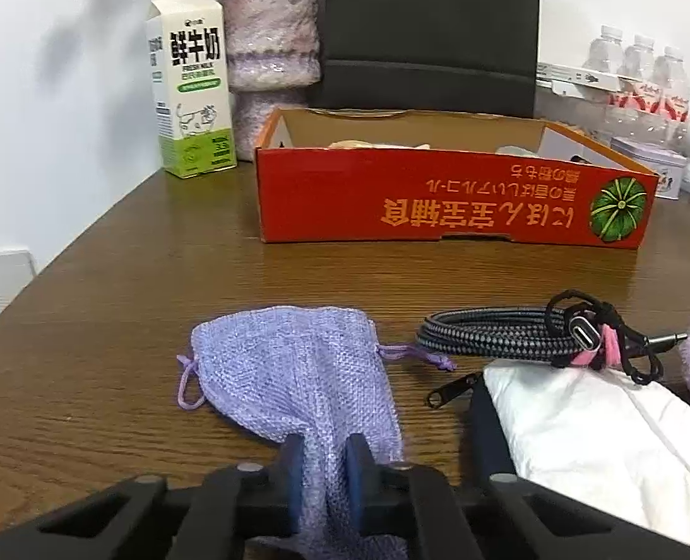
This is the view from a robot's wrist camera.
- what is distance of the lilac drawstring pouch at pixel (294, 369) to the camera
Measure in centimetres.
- 17.8 cm
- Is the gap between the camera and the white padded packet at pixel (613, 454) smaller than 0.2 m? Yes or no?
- Yes
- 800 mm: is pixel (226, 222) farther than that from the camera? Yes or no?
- No
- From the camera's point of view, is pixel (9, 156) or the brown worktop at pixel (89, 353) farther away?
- Pixel (9, 156)
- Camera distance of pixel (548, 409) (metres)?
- 0.143 m
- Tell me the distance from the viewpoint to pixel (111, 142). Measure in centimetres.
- 65.8 cm
